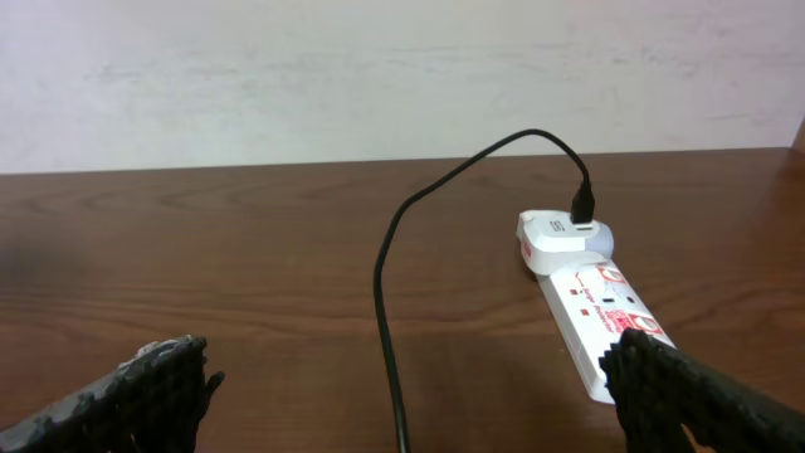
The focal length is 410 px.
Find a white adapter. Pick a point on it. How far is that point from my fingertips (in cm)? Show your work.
Where the fingertips would meet: pixel (397, 374), depth ≈ 9.5 cm
White adapter: pixel (596, 306), depth ≈ 29.7 cm
Ahead = object depth − fingertip depth = 29.7 − 9.5 = 20.2 cm
Right of the fingertips ≈ 14.5 cm
Down from the fingertips ≈ 2.5 cm
Distance = √(ahead² + right² + down²) = √(20.2² + 14.5² + 2.5²) = 25.0 cm
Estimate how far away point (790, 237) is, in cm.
39.7
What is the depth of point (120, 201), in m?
0.558
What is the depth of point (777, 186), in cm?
48.1
